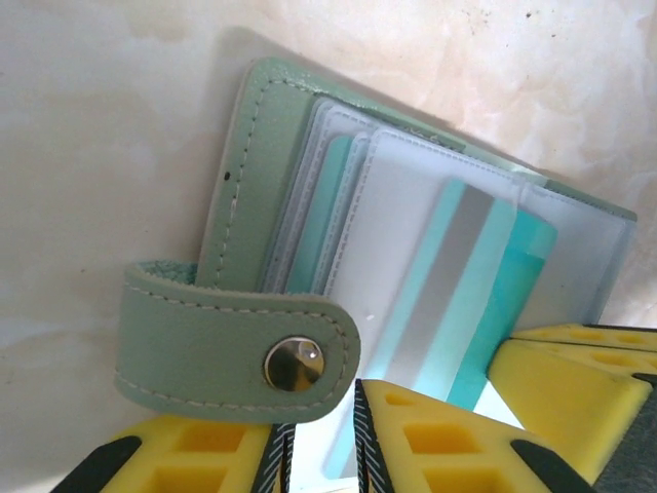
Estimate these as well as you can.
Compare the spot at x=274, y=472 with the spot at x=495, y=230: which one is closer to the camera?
The spot at x=274, y=472.
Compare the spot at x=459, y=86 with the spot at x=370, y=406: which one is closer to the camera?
The spot at x=370, y=406.
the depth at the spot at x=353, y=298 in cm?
9.6 cm.
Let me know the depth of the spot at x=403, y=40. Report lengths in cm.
9.0 cm.
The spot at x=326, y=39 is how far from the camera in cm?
8.2 cm.
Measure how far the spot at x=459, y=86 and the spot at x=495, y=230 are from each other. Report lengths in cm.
4.1 cm.
